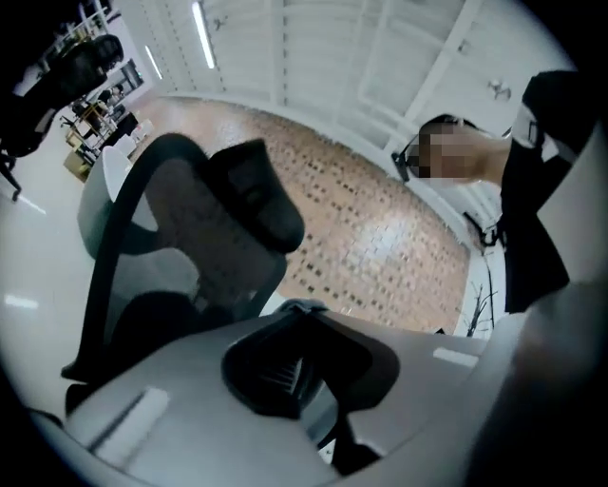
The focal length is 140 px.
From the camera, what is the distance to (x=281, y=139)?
1.44m

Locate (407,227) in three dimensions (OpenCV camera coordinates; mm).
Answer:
(1006, -143, 1230)

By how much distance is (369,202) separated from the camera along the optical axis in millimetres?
1265

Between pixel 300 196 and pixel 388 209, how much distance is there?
33.60 inches

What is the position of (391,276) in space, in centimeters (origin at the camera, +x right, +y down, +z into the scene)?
(73.2, 28.6, 107.8)

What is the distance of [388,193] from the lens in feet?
4.35

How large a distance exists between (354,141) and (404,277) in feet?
5.16

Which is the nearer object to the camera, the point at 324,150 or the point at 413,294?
the point at 413,294

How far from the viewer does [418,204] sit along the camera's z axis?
4.386 ft

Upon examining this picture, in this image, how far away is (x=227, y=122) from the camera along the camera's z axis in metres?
1.53

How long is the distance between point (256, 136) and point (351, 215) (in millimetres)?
1437

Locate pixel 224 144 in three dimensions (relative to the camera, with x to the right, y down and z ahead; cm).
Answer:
(-95.9, -117.9, 138.7)

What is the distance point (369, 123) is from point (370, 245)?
1376 millimetres

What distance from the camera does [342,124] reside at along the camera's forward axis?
4.774ft

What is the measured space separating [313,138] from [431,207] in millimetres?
1644

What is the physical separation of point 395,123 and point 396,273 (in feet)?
5.00

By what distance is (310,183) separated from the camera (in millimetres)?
1267

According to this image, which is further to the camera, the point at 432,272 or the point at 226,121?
the point at 226,121

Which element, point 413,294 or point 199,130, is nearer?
point 413,294

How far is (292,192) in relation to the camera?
48.13 inches

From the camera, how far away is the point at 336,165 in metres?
1.37
